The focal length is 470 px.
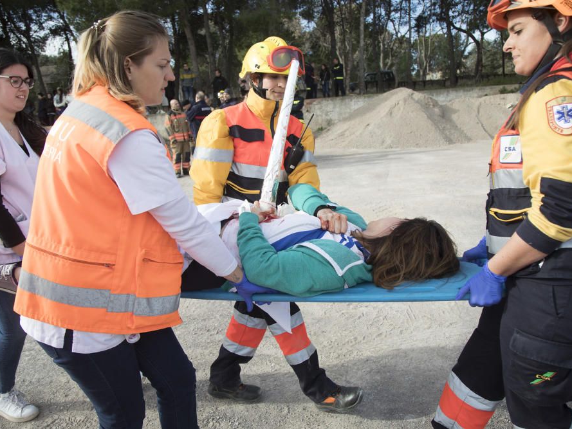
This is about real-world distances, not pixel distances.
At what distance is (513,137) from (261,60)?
1660 millimetres

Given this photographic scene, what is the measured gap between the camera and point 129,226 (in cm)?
153

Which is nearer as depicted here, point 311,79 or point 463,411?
point 463,411

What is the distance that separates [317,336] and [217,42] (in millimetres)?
30463

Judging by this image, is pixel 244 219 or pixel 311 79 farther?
pixel 311 79

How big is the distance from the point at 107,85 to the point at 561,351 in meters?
1.81

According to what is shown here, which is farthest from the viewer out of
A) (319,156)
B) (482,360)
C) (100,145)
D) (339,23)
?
(339,23)

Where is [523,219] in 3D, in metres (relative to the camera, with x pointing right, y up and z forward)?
(0.86, -0.02, 1.71)

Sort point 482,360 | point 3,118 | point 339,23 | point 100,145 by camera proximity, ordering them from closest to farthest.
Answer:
point 100,145, point 482,360, point 3,118, point 339,23

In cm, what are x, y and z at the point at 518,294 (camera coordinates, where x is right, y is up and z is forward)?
(87, -30, 177)

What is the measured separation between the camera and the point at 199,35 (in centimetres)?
2925

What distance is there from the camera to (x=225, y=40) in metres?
30.1

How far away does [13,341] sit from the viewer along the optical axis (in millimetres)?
2548

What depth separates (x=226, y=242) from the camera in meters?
2.23

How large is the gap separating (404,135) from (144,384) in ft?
45.1

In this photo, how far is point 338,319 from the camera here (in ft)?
12.2

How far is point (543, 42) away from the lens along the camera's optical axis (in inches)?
65.6

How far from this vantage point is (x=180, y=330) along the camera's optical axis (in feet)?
12.1

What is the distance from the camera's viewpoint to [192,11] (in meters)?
26.1

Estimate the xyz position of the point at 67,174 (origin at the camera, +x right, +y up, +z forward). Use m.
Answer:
(-0.69, 0.13, 1.48)

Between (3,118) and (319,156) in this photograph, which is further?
(319,156)

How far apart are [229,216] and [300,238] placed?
1.25 feet

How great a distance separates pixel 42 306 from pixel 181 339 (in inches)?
80.6
